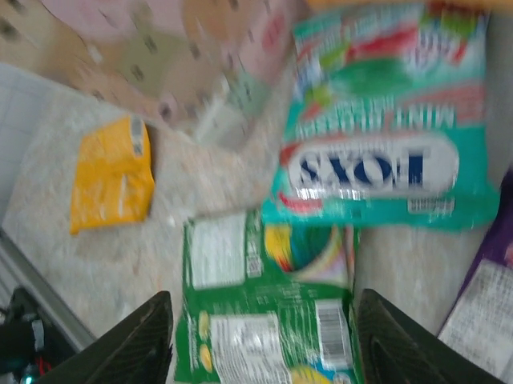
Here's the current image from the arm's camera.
From the camera's viewpoint, should the purple packet located at 476,330 be moved left or right to close the sideways gap to the red-yellow packet located at 115,184? Return JSON. Answer: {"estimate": "left"}
Which is horizontally closer to the image's right edge, the teal packet located at 383,147 or the red-yellow packet located at 115,184? Return JSON. Answer: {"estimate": "the teal packet"}
Which side of the purple packet located at 476,330 is its far side from the gripper, left or right, as the camera sees it? Return JSON. Answer: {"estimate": "right"}
If the camera were focused on the teal packet located at 383,147, would switching to the red-yellow packet located at 115,184 mean focusing farther away? Return JSON. Answer: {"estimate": "yes"}
